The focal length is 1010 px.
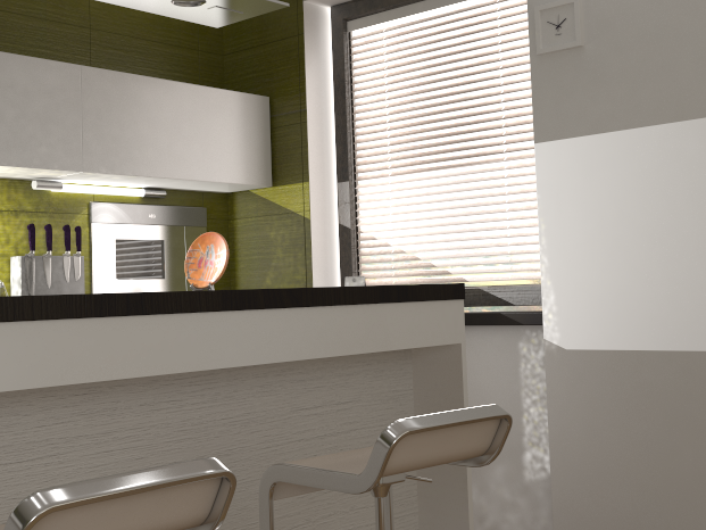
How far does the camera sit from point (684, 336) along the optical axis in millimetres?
3379

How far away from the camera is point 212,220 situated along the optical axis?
16.1 feet

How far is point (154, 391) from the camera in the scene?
2.61m

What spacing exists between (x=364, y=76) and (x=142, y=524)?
11929 mm

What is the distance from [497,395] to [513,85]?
1008 centimetres

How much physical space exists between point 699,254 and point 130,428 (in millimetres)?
1930

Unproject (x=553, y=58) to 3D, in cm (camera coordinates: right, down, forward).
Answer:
(73, -76, 369)

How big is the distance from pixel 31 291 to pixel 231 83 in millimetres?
1573

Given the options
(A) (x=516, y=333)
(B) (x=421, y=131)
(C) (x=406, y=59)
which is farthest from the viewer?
(C) (x=406, y=59)

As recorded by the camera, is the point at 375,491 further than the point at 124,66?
No

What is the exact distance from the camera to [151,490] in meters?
1.53

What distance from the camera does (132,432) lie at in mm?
2552

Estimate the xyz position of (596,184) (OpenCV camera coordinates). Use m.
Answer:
(0.86, -0.28, 3.58)

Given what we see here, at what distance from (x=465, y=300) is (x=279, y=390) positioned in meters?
1.50

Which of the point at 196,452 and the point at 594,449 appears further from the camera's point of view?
the point at 594,449

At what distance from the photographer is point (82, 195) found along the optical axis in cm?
435

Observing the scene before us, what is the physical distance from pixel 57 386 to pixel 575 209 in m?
2.01

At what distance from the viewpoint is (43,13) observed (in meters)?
4.24

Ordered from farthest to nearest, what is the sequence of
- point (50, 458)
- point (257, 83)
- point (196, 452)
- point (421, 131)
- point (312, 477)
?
point (257, 83) → point (421, 131) → point (196, 452) → point (50, 458) → point (312, 477)

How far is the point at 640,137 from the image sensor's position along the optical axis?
347 centimetres

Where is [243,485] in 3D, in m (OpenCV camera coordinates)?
(-0.31, 0.61, 2.83)

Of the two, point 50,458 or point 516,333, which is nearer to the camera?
point 50,458

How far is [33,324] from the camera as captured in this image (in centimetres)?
212
